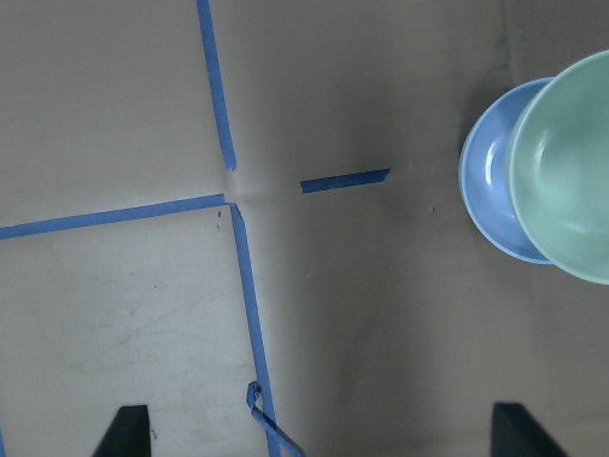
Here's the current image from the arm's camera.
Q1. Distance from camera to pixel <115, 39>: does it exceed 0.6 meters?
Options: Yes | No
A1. No

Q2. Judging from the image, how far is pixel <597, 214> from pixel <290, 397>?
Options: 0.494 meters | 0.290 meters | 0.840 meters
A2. 0.290 meters

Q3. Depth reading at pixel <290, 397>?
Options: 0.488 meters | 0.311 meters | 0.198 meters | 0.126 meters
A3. 0.488 meters

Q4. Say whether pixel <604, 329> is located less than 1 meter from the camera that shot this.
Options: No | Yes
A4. Yes

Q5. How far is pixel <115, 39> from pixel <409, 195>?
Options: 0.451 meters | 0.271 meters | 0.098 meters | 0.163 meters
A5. 0.271 meters

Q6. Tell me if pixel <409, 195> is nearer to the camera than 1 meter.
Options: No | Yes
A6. Yes

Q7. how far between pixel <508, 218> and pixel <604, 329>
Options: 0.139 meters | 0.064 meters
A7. 0.139 meters

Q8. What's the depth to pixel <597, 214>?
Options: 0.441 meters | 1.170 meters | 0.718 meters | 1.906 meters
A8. 0.441 meters

